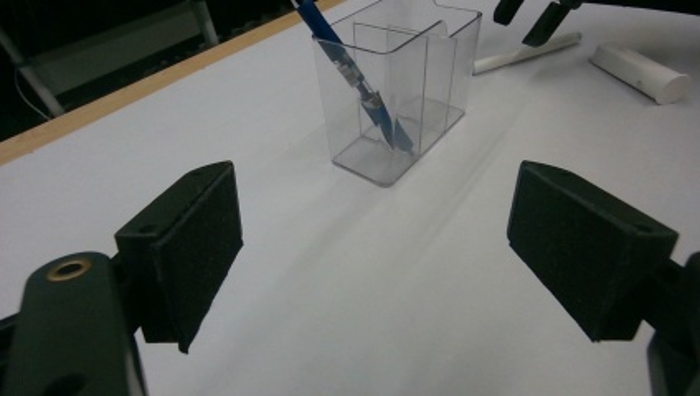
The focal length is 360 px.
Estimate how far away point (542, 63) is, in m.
0.381
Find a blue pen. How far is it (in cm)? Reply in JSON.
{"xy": [397, 137], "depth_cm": 24.2}
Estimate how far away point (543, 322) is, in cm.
18.3
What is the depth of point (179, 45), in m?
1.731
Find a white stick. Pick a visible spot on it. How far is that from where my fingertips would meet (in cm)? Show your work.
Where the fingertips would meet: pixel (382, 218), depth ≈ 11.2 cm
White stick: pixel (659, 81), depth ≈ 30.2 cm
Ahead = object depth - fingertip depth = 30.2 - 11.2 = 19.0 cm
Right of the fingertips ≈ 25.4 cm
Down from the fingertips ≈ -10.5 cm
Straight-line distance = √(ahead² + right² + down²) = √(19.0² + 25.4² + (-10.5)²) = 33.4 cm
